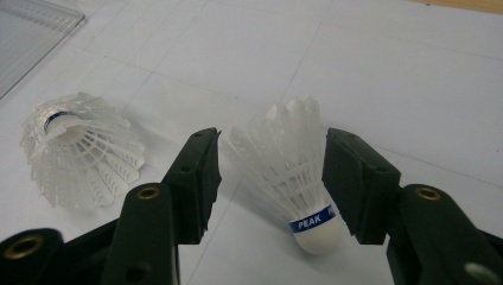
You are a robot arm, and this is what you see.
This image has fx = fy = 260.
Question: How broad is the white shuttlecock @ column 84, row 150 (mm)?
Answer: The breadth of the white shuttlecock @ column 84, row 150 is about 77 millimeters.

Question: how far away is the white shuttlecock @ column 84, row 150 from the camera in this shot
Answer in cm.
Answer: The white shuttlecock @ column 84, row 150 sits 20.3 centimeters from the camera.

